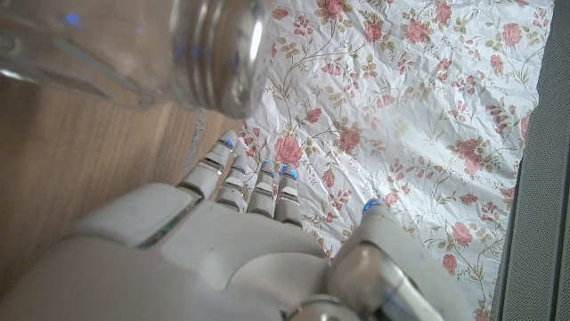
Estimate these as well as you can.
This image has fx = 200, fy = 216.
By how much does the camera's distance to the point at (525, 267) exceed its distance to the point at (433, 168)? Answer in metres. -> 0.536 m
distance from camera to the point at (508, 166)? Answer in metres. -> 0.595 m
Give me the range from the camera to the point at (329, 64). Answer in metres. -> 0.553 m
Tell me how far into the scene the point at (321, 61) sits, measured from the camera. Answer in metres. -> 0.551 m
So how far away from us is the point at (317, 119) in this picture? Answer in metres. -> 0.557 m
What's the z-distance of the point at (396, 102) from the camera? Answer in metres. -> 0.574 m
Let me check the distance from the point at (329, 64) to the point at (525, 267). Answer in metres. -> 1.541 m
